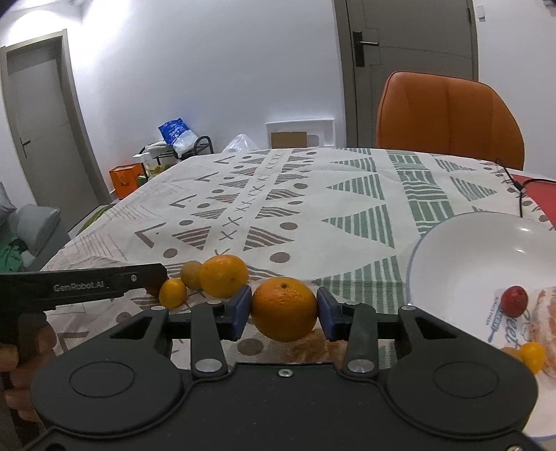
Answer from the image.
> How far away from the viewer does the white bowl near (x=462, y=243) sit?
Roughly 18.5 cm.
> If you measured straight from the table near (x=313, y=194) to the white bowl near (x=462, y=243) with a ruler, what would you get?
Roughly 19.2 cm.
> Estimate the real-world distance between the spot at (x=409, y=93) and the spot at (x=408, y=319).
Roughly 68.4 cm.
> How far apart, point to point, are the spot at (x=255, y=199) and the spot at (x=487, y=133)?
Roughly 69.6 cm.
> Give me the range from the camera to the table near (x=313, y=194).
Roughly 32.7 cm.
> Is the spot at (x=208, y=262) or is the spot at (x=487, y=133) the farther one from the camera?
The spot at (x=487, y=133).
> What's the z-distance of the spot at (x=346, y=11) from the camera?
Roughly 109.7 cm.
